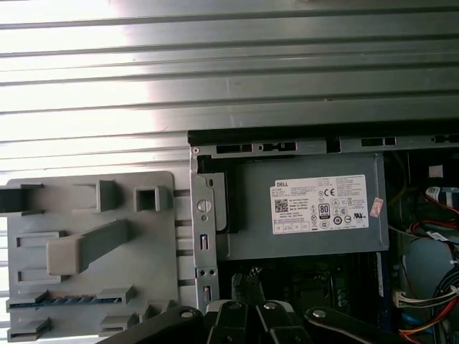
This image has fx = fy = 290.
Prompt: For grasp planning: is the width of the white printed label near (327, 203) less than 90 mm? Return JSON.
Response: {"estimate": true}

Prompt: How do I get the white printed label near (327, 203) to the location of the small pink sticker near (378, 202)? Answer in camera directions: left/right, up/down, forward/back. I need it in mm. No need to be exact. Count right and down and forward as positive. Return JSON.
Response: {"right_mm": 41, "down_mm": -1, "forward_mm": 1}

